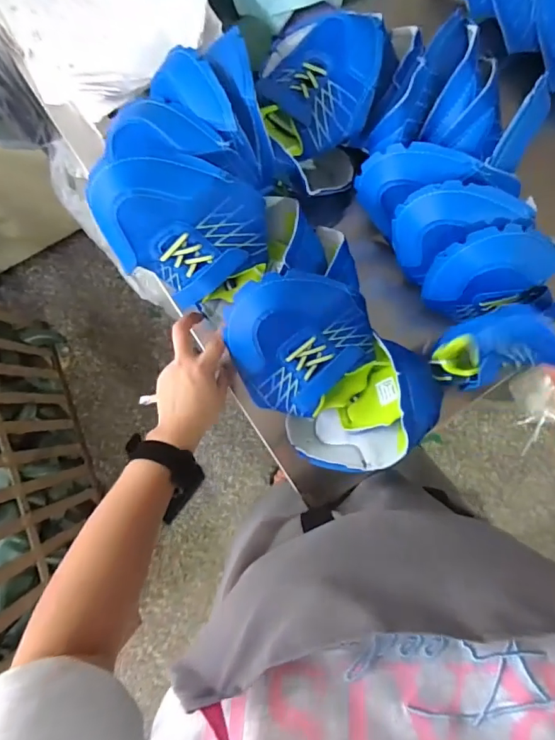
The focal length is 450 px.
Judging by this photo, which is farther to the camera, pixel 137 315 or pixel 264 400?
pixel 137 315

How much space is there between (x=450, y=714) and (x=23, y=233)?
135.3cm

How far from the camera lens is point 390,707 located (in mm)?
188

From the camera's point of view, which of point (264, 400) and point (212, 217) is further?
point (264, 400)

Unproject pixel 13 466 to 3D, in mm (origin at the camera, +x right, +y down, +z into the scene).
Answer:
(-496, 186, 931)

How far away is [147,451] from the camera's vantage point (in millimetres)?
459

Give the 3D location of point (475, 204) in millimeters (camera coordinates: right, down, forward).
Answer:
(197, -163, 421)

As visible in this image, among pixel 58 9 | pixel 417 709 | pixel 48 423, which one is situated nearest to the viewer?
pixel 417 709

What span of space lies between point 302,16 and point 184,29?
0.541ft

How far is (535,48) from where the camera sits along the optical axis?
1.840 ft

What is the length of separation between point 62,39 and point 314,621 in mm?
628

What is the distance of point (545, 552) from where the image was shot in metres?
1.279

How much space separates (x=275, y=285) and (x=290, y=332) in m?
0.054

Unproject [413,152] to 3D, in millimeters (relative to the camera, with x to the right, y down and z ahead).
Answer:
(143, -226, 451)

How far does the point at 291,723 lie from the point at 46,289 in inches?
57.00

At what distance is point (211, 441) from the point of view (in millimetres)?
1337

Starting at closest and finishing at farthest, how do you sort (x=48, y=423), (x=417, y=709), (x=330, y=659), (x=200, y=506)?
(x=417, y=709) < (x=330, y=659) < (x=48, y=423) < (x=200, y=506)

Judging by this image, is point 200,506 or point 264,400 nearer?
point 264,400

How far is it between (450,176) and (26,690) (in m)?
0.526

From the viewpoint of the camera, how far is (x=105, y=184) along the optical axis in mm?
427

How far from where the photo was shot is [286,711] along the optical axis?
0.193 m

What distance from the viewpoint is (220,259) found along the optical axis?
0.469m

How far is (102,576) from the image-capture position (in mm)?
390
